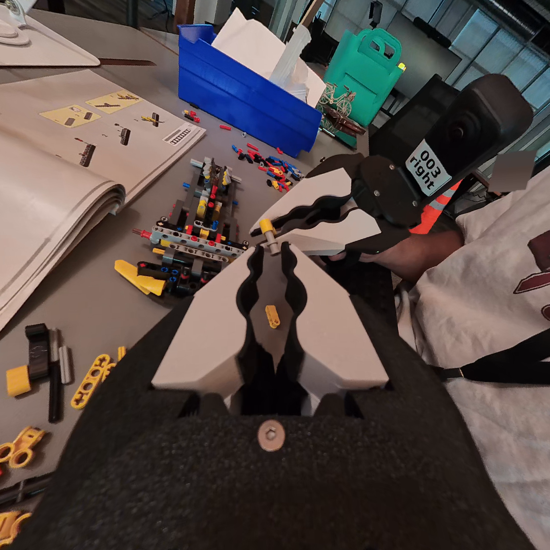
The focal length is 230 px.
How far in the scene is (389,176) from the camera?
0.677 feet

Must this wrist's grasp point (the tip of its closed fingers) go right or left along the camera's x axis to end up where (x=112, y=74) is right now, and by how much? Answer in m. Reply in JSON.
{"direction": "left", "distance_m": 0.283}

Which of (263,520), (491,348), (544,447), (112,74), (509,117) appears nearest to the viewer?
(263,520)

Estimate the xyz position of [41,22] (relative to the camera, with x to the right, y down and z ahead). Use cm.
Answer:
(-40.6, -43.8, 40.0)

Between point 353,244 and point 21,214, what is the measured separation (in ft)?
0.79

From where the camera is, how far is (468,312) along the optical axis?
0.25 metres

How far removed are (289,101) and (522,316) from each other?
1.555 feet

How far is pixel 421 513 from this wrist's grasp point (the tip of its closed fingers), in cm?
12.8

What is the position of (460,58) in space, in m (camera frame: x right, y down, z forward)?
(3.718, -4.349, 4.625)

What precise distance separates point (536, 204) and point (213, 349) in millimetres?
383

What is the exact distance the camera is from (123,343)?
16.5cm

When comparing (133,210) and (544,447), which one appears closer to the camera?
(544,447)

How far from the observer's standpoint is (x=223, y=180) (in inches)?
11.24

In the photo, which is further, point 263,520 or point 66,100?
point 66,100

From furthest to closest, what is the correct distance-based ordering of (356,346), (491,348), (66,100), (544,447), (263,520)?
(66,100) → (491,348) → (544,447) → (356,346) → (263,520)

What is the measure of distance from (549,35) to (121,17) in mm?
7074

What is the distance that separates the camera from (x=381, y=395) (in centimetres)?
6.1

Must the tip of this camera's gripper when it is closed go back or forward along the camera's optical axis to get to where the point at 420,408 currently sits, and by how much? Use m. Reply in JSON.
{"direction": "back", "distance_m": 0.094}

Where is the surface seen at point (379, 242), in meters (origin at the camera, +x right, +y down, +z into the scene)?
(0.084, -0.026, 0.184)

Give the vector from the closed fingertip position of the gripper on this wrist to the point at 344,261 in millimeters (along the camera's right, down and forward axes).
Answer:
(78, 0, 107)

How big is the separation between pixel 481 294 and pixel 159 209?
36.8cm

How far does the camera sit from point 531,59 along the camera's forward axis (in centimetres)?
460.1

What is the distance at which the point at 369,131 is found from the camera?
9.215ft

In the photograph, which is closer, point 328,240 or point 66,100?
point 328,240

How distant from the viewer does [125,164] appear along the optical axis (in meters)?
0.27

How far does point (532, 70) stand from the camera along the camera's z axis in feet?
15.30

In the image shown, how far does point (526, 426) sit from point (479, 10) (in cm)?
791.1
